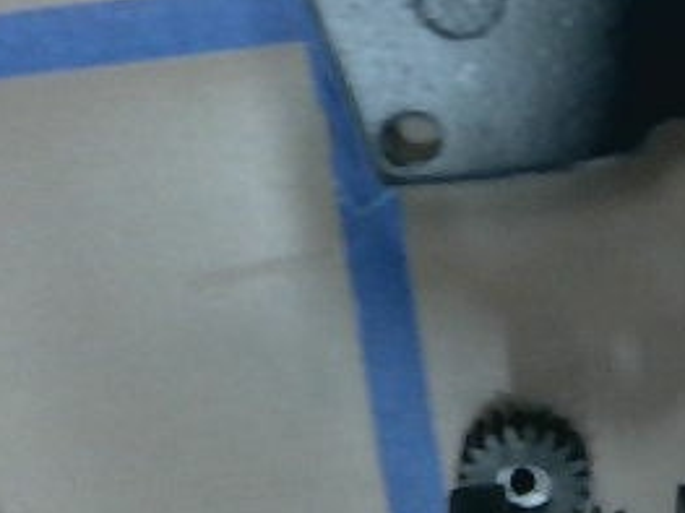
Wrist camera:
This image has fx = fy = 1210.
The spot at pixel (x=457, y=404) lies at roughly 20.3 cm from the camera.
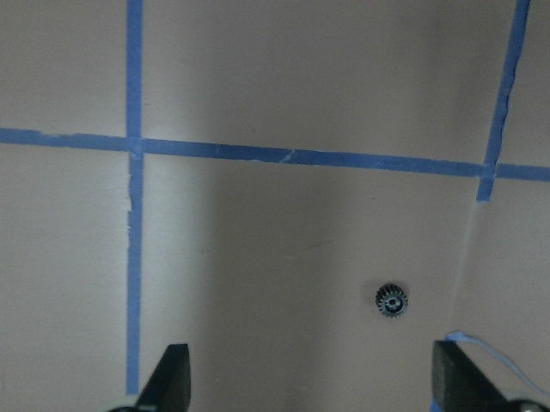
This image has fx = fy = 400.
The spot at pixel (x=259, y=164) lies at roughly 27.3 cm from the camera.
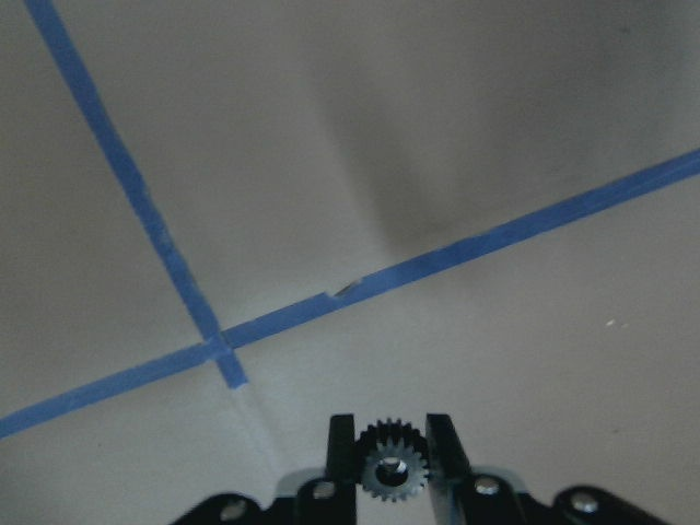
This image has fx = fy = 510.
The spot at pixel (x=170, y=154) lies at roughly 20.5 cm from the camera.
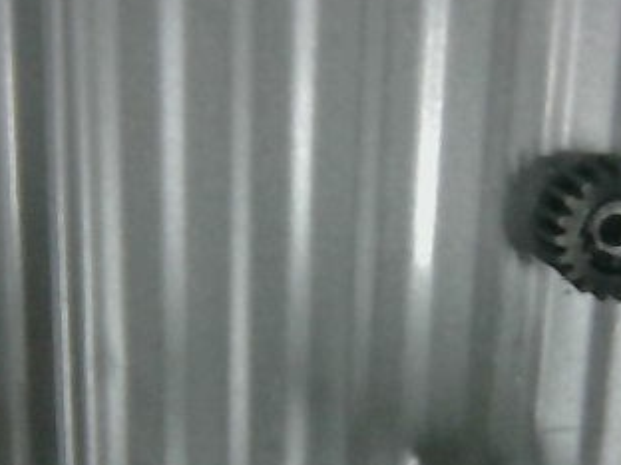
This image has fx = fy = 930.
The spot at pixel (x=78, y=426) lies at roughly 16.1 cm from the camera.
